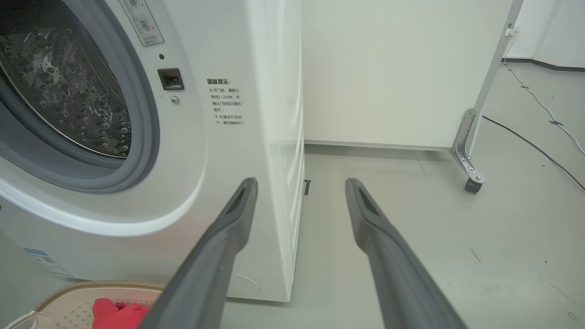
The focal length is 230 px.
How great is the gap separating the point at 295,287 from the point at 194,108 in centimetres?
44.3

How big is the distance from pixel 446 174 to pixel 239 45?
0.900 meters

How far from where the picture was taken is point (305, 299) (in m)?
0.478

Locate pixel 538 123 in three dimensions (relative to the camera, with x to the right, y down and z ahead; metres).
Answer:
(1.311, -0.207, 1.137)

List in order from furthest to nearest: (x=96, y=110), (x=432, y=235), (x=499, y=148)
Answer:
(x=499, y=148) → (x=432, y=235) → (x=96, y=110)

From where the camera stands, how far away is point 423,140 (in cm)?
83.4

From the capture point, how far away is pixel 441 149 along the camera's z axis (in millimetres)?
844

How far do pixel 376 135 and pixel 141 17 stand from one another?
803mm

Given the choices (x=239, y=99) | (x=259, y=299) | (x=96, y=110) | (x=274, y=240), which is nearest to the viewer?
(x=239, y=99)

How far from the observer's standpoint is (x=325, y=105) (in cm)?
81.4

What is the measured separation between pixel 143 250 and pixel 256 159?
0.293 meters

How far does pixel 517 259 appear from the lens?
1.740 feet

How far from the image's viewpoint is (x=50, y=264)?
1.553 ft

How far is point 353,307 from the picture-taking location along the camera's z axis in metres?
0.464

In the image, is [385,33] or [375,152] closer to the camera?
[385,33]

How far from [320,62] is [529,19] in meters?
2.957

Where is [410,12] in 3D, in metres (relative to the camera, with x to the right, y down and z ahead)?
(0.327, -0.414, 0.609)

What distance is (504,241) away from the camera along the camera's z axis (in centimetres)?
57.7

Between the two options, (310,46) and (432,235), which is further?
(310,46)

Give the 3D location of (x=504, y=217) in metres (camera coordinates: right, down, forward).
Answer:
(0.632, 0.164, 0.646)

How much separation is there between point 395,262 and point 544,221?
91.3cm

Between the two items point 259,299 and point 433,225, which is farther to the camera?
point 433,225

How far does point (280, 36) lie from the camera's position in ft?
0.885
